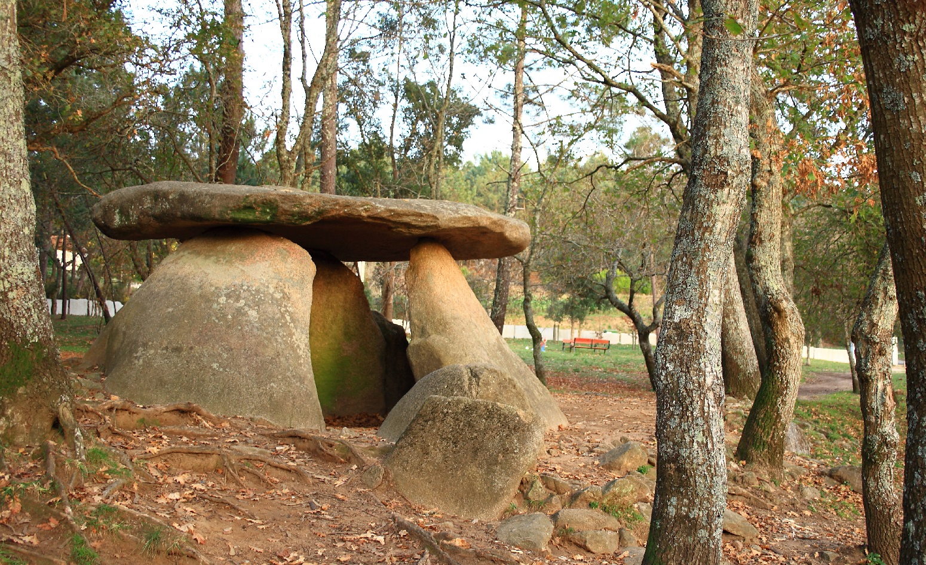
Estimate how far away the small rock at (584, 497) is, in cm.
617.6
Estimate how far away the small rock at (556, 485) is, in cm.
636.7
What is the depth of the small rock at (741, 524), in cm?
635.5
